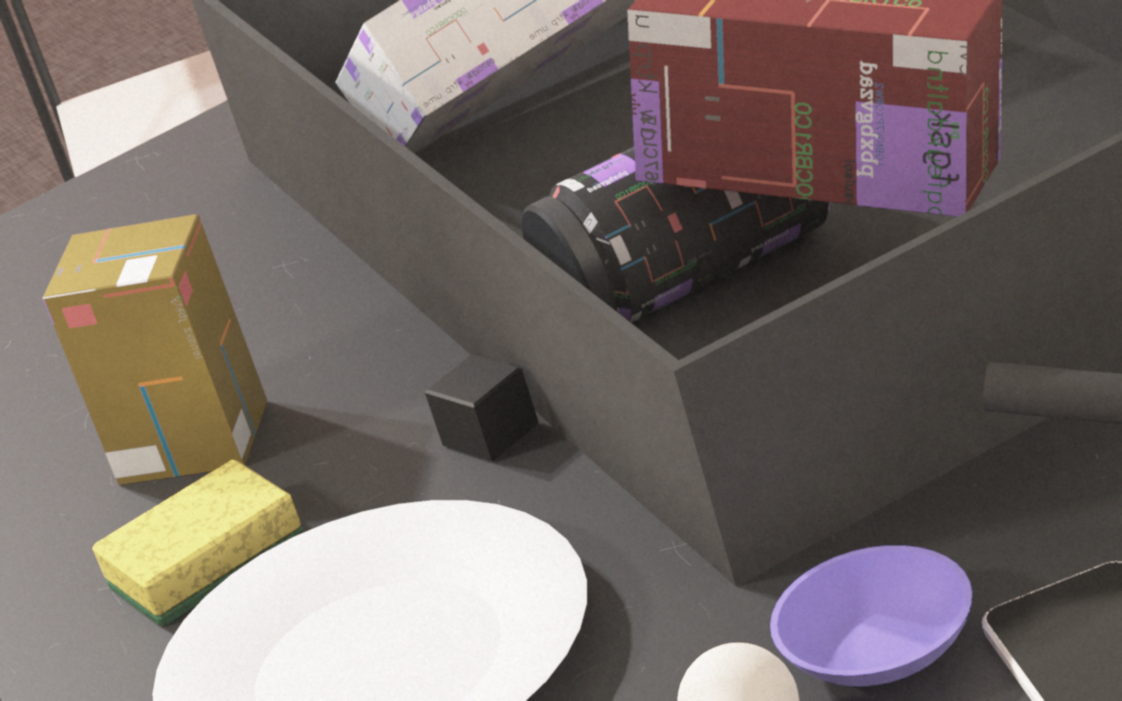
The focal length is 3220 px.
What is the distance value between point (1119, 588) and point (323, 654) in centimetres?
37.1

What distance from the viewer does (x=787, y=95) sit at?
155.7 centimetres

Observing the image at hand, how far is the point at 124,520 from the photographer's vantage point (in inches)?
64.73

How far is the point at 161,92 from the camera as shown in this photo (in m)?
2.978

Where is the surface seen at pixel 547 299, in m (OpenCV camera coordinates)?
(-0.006, -0.024, 1.521)

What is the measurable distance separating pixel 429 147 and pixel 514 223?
0.126m

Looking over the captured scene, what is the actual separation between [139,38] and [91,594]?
234.7 cm

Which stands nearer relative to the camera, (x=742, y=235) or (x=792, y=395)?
(x=792, y=395)

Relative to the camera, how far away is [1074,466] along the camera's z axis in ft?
4.829

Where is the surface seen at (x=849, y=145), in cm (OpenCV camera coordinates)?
(14.0, -10.0, 155.8)

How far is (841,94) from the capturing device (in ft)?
5.074

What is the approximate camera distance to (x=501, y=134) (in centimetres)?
188.7

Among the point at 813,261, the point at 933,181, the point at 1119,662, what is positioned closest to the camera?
the point at 1119,662

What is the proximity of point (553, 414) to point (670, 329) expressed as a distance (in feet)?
0.299

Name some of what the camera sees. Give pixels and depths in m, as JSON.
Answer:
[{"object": "bowl", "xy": [872, 614], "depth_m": 1.412}, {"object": "box", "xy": [820, 98], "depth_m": 1.552}]

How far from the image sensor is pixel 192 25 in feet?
12.671

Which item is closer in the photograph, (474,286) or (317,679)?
(317,679)

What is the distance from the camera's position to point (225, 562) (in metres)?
1.563
